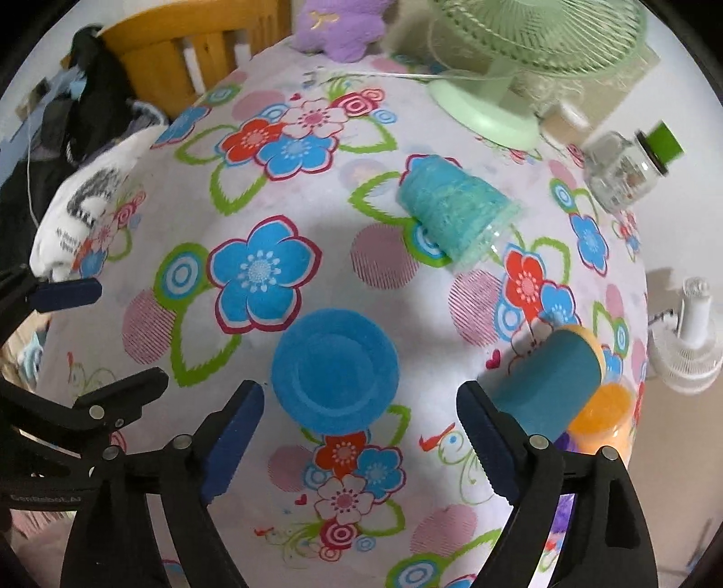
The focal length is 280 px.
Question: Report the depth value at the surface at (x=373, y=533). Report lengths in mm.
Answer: 158 mm

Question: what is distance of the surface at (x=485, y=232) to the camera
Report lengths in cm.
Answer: 15.8 cm

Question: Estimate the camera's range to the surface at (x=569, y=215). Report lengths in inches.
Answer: 10.2 in

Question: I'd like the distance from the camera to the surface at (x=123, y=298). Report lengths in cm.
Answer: 17.4 cm

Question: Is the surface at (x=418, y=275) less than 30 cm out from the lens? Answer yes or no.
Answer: yes

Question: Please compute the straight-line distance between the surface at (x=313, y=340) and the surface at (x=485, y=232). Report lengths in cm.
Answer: 12.4 cm

